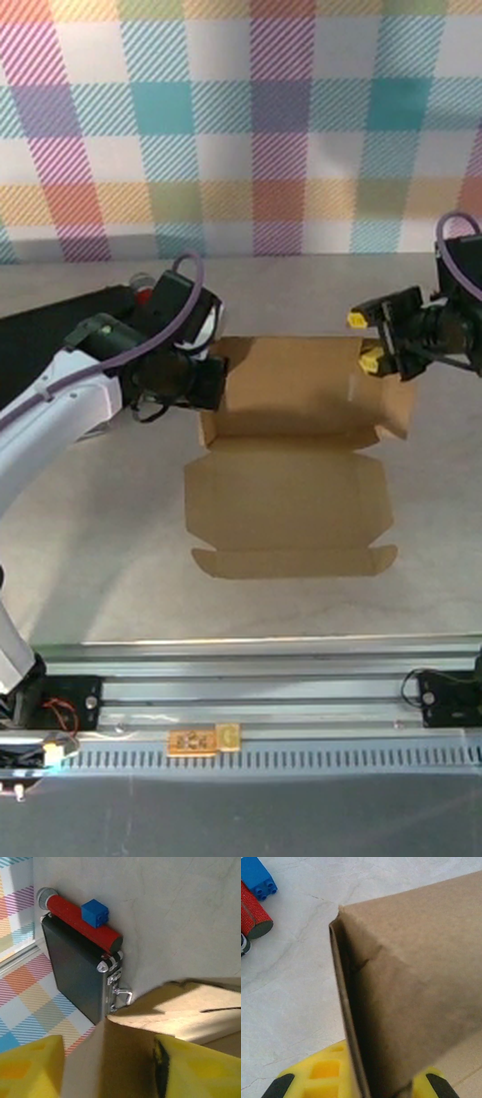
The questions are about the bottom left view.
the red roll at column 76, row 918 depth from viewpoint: 44.4cm
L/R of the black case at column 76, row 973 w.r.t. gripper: left
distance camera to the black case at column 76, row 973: 51.5cm
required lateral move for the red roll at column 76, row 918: left
